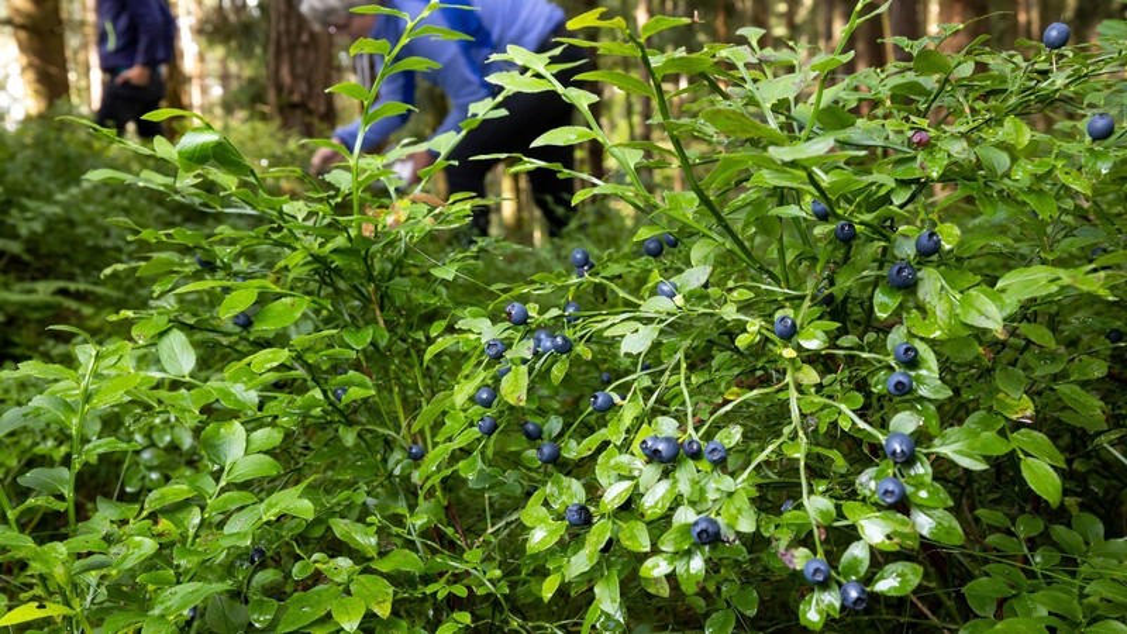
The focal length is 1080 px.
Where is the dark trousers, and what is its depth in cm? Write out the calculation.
Location: (519, 143)
Edges: (476, 231), (579, 48)
Apparent size = √((579 - 476)² + (231 - 48)²) = 210 px
True size ≈ 60.0 cm
Distance = focal length × true size / apparent size = 1080 × 60.0 / 210 = 308.6 cm
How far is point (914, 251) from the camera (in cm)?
93.3
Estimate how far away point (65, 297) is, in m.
2.743
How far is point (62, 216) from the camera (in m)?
3.180
